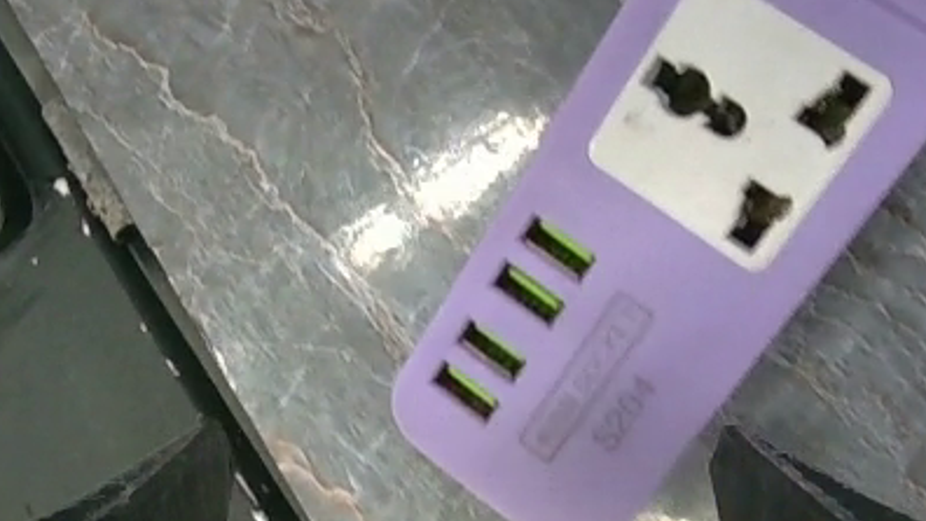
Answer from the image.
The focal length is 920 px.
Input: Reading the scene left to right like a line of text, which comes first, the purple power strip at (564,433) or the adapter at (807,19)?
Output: the purple power strip
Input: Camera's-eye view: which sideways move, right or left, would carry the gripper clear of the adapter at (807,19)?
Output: left
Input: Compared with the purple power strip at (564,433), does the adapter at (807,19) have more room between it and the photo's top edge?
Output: no
